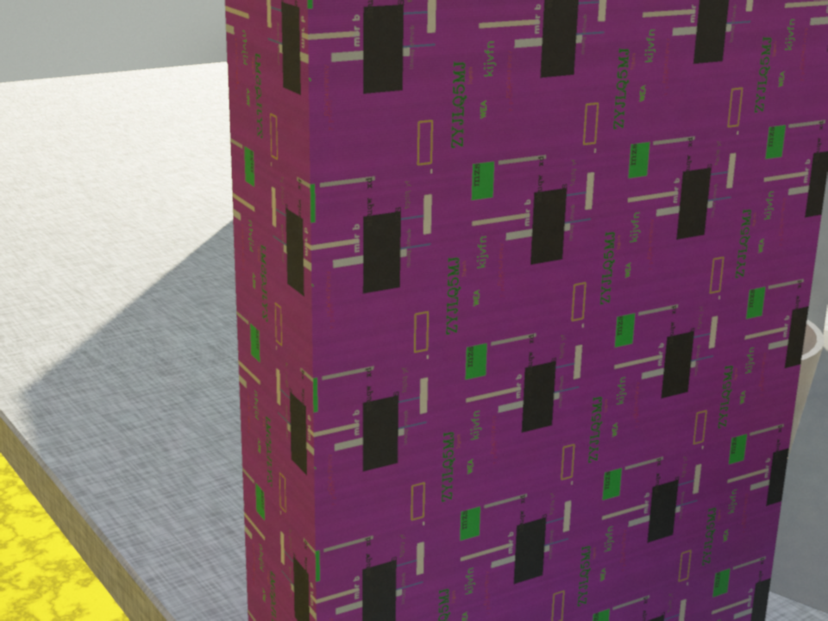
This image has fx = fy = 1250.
Question: How do the surface at 280,174 and the surface at 793,343 compare, which is closer to the camera?
Answer: surface at 280,174

Question: Report the depth value at the surface at 822,139. I need it in m.
Answer: 0.425

Question: Report the depth value at the surface at 281,53. I need it in m.
Answer: 0.339

Question: Guess how far the surface at 383,504 is from the lens. I need it in m.
Answer: 0.384

